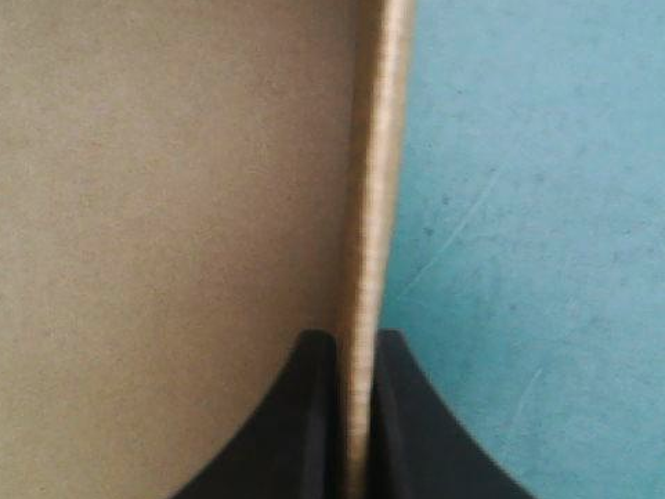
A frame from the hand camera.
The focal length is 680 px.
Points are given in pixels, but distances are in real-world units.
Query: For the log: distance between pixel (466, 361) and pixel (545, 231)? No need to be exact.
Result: 38 mm
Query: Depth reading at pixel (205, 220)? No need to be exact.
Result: 163 mm
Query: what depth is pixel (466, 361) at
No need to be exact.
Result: 175 mm
